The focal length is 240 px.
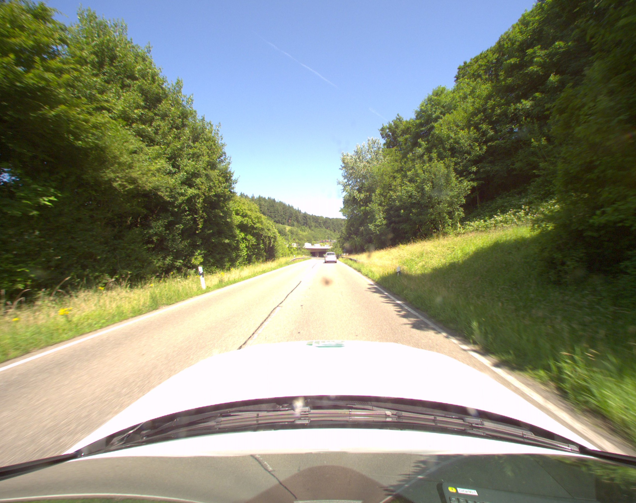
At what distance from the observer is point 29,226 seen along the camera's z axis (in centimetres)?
589

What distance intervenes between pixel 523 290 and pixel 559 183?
111 inches

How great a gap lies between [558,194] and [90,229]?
13.5m

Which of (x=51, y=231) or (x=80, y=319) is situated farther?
(x=51, y=231)

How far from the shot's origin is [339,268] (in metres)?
21.1

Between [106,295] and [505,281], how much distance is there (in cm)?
1251

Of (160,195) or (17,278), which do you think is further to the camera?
(160,195)

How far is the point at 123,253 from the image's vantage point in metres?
8.99

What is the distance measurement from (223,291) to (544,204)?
11.2 m

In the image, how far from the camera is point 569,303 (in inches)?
204

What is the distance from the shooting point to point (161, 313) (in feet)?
20.2

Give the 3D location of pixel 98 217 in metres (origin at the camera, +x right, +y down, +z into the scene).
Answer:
(-7.39, -1.06, 7.84)

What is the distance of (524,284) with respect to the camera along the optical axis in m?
6.64

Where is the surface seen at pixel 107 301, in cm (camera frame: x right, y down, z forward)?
(-594, 140, 658)

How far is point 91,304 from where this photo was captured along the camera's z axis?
21.1 ft

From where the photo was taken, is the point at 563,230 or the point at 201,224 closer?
the point at 563,230

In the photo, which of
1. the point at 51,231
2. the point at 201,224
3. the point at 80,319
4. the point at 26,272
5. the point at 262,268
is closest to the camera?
the point at 80,319

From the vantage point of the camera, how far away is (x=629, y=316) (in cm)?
429

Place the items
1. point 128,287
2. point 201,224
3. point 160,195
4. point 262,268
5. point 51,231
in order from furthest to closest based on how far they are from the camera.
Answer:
point 262,268, point 201,224, point 160,195, point 128,287, point 51,231

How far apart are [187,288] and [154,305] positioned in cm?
182

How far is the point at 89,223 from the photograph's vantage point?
7.52 metres

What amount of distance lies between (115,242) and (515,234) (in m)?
16.1

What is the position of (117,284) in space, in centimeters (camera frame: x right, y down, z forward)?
(-736, 122, 856)
